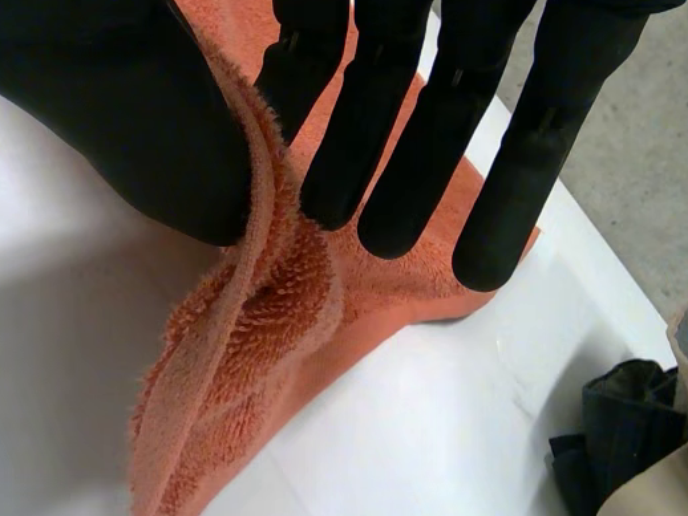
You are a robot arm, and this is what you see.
I'd like the distance from the camera to pixel x=450, y=460.
[a] 10.5 centimeters
[b] 22.8 centimeters
[c] 49.6 centimeters
-> [b]
Find the distance between pixel x=636, y=292 and the camera.
[a] 55.5 centimeters
[b] 35.6 centimeters
-> [a]
Estimate the camera's range to pixel x=598, y=165.
[a] 29.7 centimeters
[b] 116.6 centimeters
[c] 58.8 centimeters
-> [c]
Would you say pixel x=565, y=214 is behind pixel x=67, y=231, depth-wise, from the camera's view?
[a] No
[b] Yes
-> [b]
I'd like the distance from the camera to pixel x=56, y=273.
[a] 10.5 centimeters
[b] 24.1 centimeters
[c] 15.9 centimeters
-> [c]
How far into the scene is pixel x=104, y=491, counting from the camera?
[a] 43.7 centimeters
[b] 8.1 centimeters
[c] 14.3 centimeters
[d] 25.0 centimeters
-> [c]
